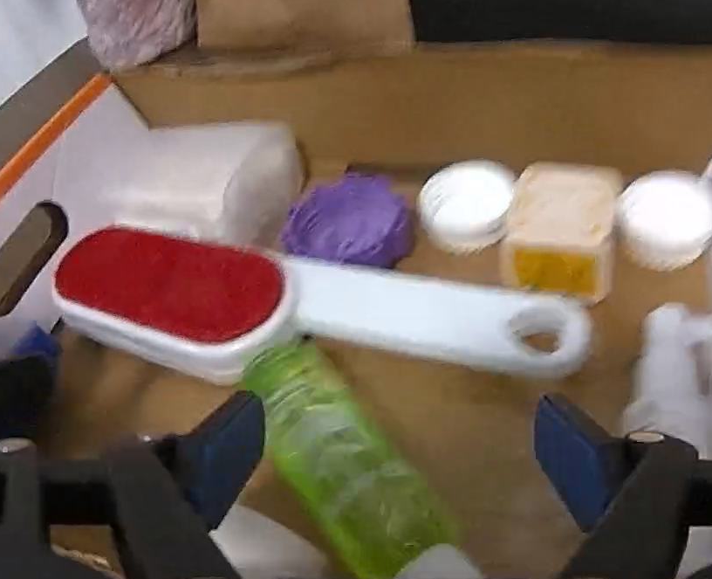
**depth from camera for the surface at 457,39
[a] 37.5 cm
[b] 61.7 cm**
a

**What's the distance to the green bottle at 348,460 from the camera position?
[a] 11.9 cm
[b] 19.1 cm**
b

**What's the length of the vector from the surface at 627,377 to the green bottle at 348,460?
[a] 2.9 cm
[b] 4.5 cm
[c] 10.2 cm
[d] 6.7 cm**
c

**Is the distance from the camera to the surface at 479,502 greater than the distance to the surface at 200,368?
[a] No
[b] Yes**
a

**Give me the depth of the surface at 622,304.
[a] 14.9 cm
[b] 23.4 cm**
b

**Please tell me the depth of the surface at 604,472 as seen from the camera.
[a] 9.3 cm
[b] 4.2 cm**
a

**checking depth order, the surface at 627,377 or the surface at 3,261 nearer the camera?
[a] the surface at 627,377
[b] the surface at 3,261**
a

